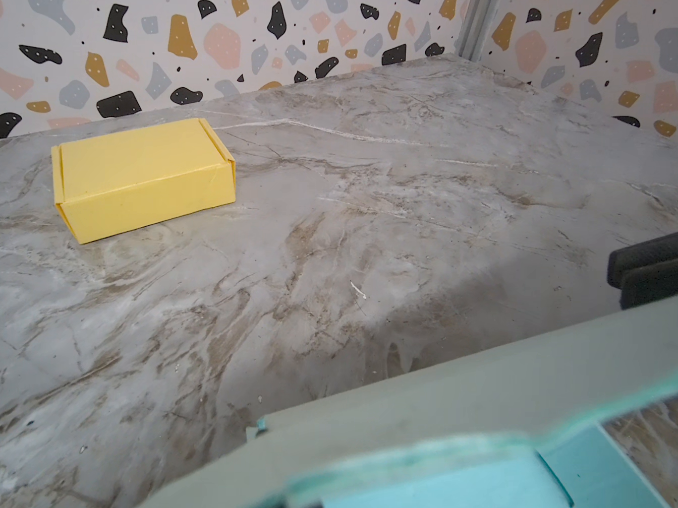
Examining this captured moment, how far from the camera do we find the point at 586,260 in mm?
334

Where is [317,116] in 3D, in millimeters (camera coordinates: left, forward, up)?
(34, 484, 180)

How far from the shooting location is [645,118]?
1.951 ft

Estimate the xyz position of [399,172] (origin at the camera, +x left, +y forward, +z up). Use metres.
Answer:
(-0.063, 0.401, 0.084)

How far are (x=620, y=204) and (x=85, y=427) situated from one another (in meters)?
0.499

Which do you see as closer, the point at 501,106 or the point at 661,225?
the point at 661,225

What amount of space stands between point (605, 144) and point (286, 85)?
43.4cm

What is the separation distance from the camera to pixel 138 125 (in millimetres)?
417

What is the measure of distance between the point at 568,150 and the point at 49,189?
1.971ft

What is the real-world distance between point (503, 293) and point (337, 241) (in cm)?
13.5

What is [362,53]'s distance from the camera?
25.06 inches

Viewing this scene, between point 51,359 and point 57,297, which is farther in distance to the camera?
point 57,297

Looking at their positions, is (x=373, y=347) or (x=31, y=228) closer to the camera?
(x=373, y=347)

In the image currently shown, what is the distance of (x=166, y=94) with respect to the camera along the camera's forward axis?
0.481 m

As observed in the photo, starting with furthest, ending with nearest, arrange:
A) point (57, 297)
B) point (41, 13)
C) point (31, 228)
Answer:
point (41, 13)
point (31, 228)
point (57, 297)

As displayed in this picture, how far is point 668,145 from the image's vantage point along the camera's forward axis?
507 millimetres

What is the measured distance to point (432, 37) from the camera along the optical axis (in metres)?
0.705

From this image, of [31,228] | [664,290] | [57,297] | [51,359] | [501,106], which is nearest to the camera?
[664,290]

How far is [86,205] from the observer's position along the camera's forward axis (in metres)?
0.248

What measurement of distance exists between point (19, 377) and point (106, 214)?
0.132 metres

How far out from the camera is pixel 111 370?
0.199 m

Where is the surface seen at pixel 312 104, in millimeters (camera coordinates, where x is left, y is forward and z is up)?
(44, 512, 209)

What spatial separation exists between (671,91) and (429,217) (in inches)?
18.02
